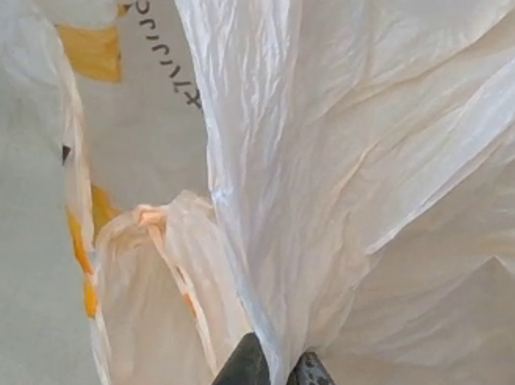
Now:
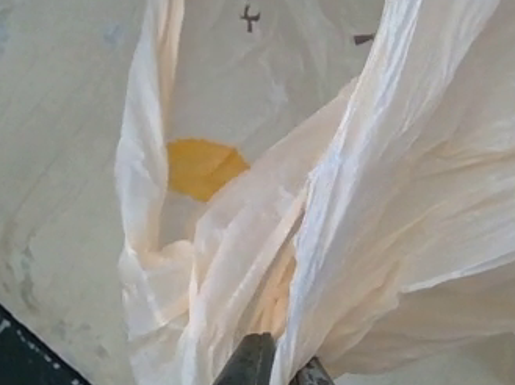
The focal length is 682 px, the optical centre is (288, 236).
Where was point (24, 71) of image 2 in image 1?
out of view
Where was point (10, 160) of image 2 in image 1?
out of view
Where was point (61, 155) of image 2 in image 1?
out of view
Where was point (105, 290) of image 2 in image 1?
out of view
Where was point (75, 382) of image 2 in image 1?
out of view
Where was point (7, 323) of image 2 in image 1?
out of view
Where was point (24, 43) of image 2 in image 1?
out of view
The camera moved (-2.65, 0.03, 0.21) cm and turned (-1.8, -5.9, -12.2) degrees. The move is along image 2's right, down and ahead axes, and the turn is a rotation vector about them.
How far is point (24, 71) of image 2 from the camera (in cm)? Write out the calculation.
Same point in image 1: out of view, so can't triangulate
Depth ~ 44.2 cm
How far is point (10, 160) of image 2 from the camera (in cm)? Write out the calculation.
Same point in image 1: out of view, so can't triangulate
Depth ~ 43.6 cm
